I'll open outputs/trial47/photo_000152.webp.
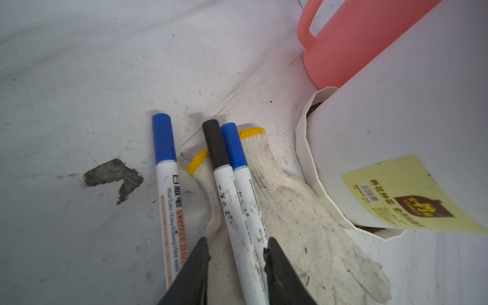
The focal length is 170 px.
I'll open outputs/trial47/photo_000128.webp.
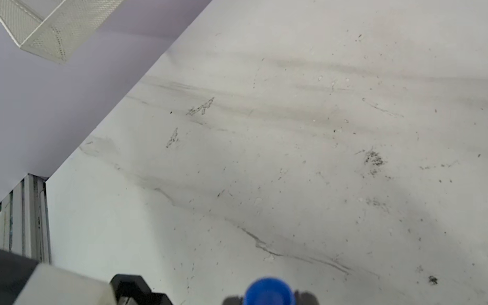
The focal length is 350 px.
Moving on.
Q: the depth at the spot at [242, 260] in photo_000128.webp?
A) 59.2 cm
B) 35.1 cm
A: B
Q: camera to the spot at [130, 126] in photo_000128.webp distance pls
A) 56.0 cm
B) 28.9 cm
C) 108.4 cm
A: A
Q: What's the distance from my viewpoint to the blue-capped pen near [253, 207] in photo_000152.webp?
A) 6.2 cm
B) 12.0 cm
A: B
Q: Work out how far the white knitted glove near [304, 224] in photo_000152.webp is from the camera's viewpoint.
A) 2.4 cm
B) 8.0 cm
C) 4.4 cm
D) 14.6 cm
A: D
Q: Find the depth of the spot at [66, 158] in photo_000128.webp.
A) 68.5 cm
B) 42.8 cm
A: A
